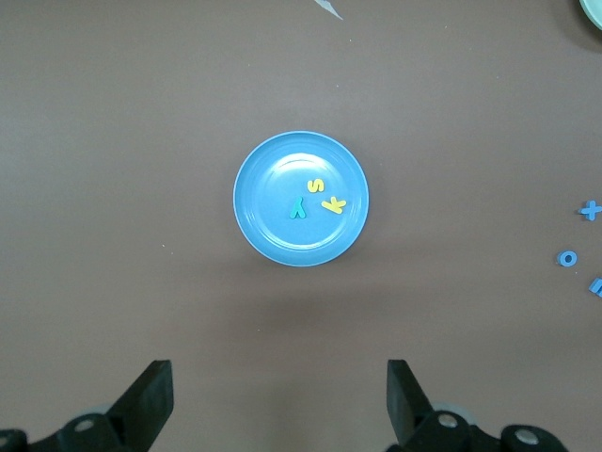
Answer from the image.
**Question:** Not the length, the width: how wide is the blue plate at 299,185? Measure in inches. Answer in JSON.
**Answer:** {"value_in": 7.7}

